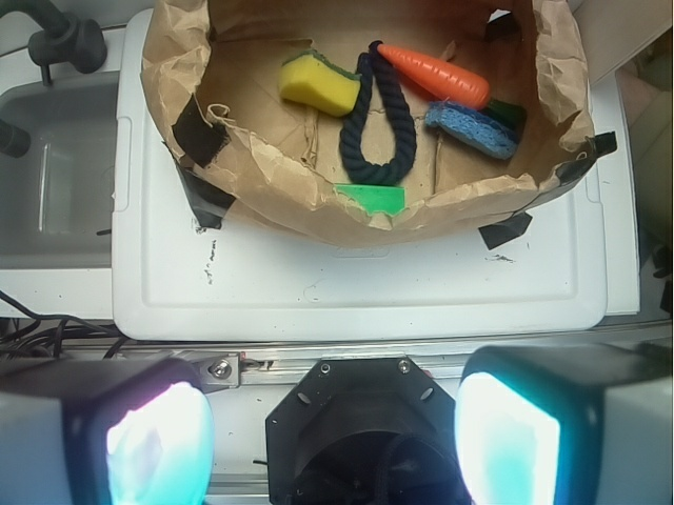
- lens-to-grey bin at column 53, row 178 distance: 31.6 centimetres
- true distance pixel column 477, row 246 to pixel column 400, row 20: 20.0 centimetres
- distance from camera to pixel column 176, row 262: 28.3 centimetres
- range the grey bin at column 53, row 178 to pixel column 176, row 262: 16.4 centimetres
- real distance pixel column 276, row 57 to pixel column 587, row 157: 24.2 centimetres
